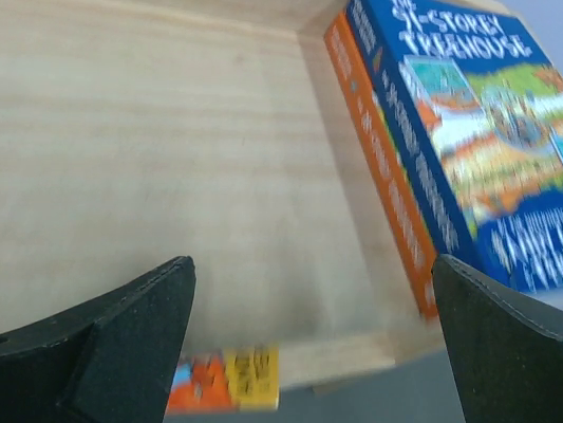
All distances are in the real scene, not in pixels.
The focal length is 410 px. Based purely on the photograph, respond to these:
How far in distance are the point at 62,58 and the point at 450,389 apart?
705mm

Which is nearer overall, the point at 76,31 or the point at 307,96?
the point at 76,31

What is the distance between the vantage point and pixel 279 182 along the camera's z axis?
0.669ft

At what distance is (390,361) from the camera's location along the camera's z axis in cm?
17.1

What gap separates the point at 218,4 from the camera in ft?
0.793

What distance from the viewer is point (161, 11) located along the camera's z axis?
0.774 ft

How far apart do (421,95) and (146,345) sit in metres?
0.170

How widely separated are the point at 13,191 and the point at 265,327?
10.8 cm

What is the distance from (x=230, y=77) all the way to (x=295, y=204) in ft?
0.273

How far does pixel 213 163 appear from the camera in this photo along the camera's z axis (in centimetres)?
19.7

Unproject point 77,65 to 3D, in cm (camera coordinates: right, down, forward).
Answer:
(-9.5, -6.8, 19.8)

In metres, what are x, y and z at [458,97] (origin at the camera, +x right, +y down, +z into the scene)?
(0.094, -0.060, 0.212)

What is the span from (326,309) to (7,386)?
0.428ft

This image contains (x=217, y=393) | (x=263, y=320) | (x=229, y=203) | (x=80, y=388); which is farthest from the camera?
(x=217, y=393)

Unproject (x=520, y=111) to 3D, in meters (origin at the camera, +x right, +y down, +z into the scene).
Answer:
(0.135, -0.056, 0.223)

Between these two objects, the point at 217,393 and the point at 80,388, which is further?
the point at 217,393

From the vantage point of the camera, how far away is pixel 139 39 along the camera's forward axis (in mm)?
220

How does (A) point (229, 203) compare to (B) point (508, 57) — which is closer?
(A) point (229, 203)

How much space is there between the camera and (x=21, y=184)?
0.162 meters

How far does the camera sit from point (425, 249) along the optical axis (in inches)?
7.52

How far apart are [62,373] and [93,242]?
0.091 m

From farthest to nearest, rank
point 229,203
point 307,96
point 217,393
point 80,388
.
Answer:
point 217,393, point 307,96, point 229,203, point 80,388

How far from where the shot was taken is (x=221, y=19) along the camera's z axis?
251mm
